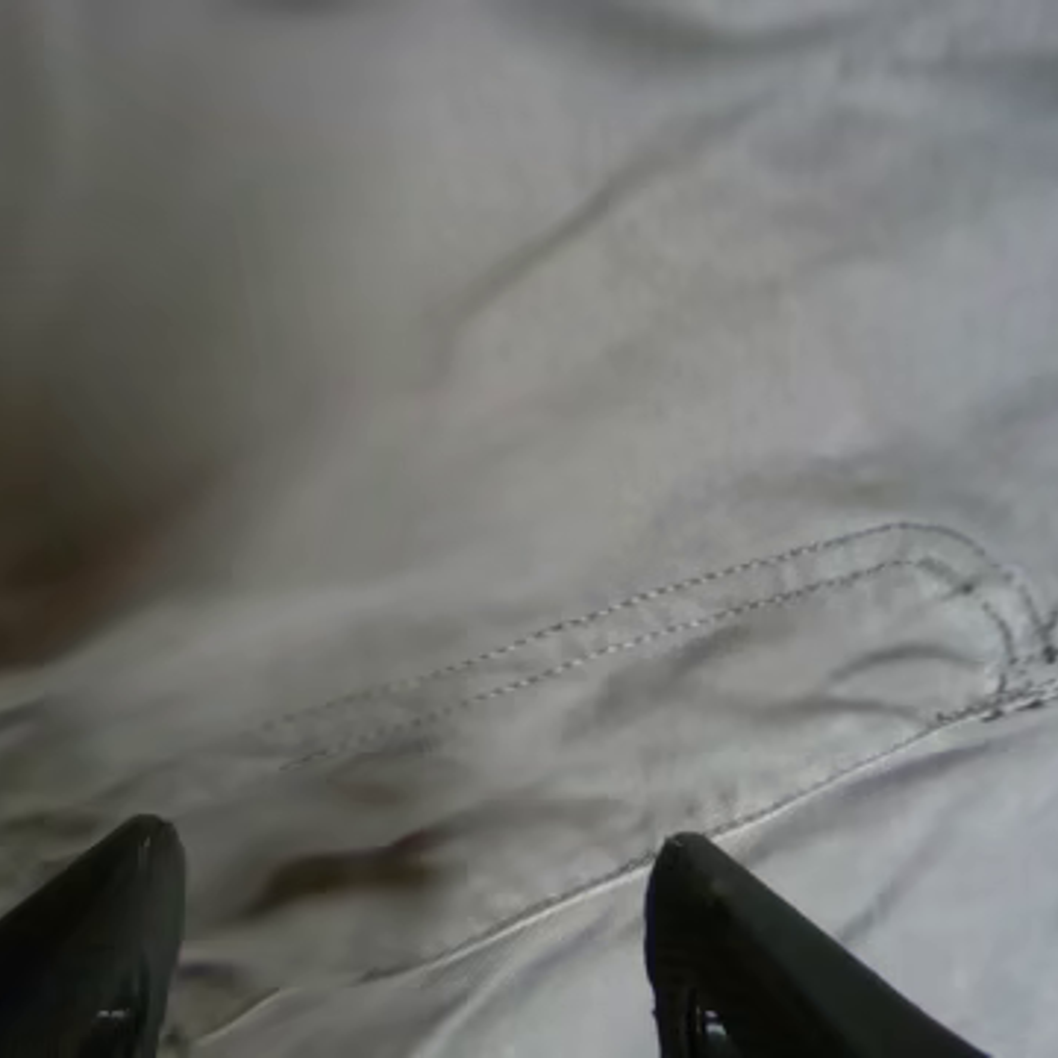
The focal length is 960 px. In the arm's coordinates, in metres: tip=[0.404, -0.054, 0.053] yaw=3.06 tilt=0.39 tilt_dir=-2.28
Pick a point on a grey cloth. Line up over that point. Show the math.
Grey cloth: pixel (718, 362)
Where the gripper would land: (328, 686)
Error right in the picture ~ 0.067 m
Error up in the picture ~ 0.053 m
Picture right, in the arm's axes = (cos(yaw), sin(yaw)) = (cos(3.06), sin(3.06)) = (-0.997, 0.082)
Picture up, in the arm's axes = (-sin(yaw), cos(yaw)) = (-0.082, -0.997)
Move = error right * picture right + error up * picture up = 0.067 * (-0.997, 0.082) + 0.053 * (-0.082, -0.997) = (-0.071, -0.047) m
New position = tip + move = (0.404, -0.054) + (-0.071, -0.047) = (0.333, -0.101) m
Length of the move = sqrt((-0.071)**2 + (-0.047)**2) = 0.085 m
Lined up before moving (within 0.02 m)? 0.085 >= 0.02, so no
